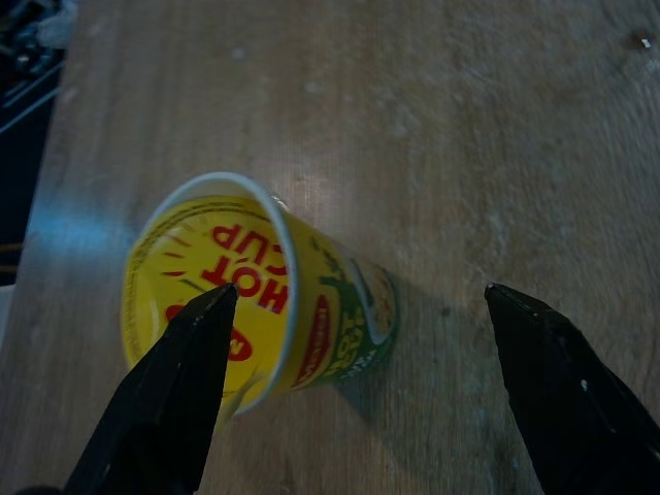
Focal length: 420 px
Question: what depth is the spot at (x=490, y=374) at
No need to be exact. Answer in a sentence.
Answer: Looking through the camera, the spot at (x=490, y=374) is about 0.18 m away.

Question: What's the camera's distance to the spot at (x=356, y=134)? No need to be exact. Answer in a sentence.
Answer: The spot at (x=356, y=134) lies at roughly 0.24 m from the camera.

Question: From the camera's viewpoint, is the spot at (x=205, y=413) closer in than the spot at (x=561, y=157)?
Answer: Yes

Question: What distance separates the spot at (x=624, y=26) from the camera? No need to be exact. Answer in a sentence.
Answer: Looking through the camera, the spot at (x=624, y=26) is about 0.18 m away.

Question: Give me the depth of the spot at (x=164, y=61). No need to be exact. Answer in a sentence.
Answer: Relative to the camera, the spot at (x=164, y=61) sits at a depth of 0.37 m.

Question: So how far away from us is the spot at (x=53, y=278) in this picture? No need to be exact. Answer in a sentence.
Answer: The spot at (x=53, y=278) appears at a camera distance of 0.39 m.

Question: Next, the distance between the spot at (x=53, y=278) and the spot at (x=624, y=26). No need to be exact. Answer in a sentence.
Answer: Going straight from the spot at (x=53, y=278) to the spot at (x=624, y=26) covers 0.46 m.

